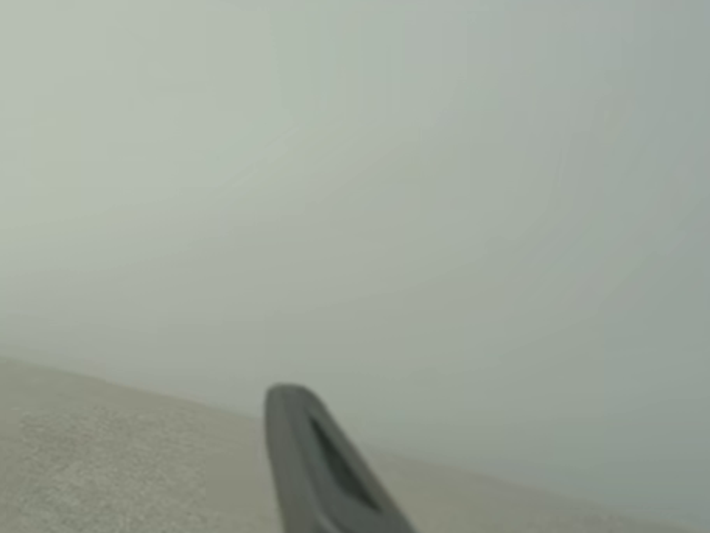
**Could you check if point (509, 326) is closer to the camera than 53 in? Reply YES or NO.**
YES.

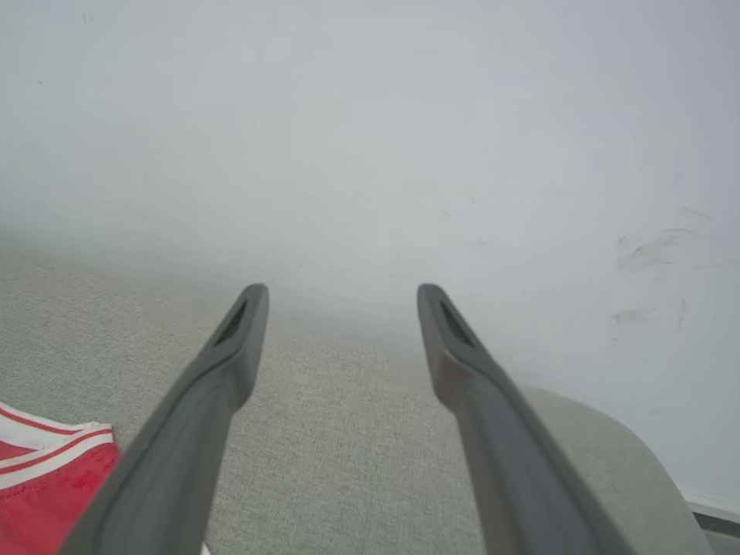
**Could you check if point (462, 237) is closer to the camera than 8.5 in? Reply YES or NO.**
NO.

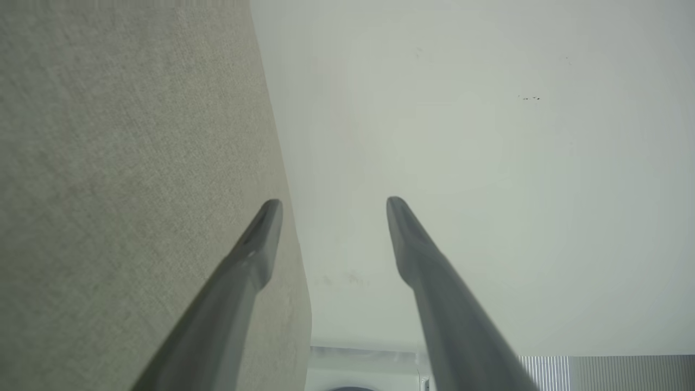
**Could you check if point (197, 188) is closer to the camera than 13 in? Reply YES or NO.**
YES.

